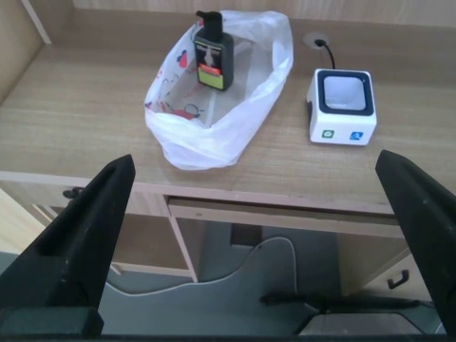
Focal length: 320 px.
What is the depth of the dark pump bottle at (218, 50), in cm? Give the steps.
True size: about 6.6 cm
Edge pixels: (195, 50), (233, 50)
Size in pixels = 233 - 195 = 38 px
Distance from the camera = focal length * true size / size in pixels = 320 * 6.6 / 38 = 55.6 cm
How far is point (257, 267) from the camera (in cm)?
114.0
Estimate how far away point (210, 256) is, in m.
1.168
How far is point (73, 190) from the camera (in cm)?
54.1
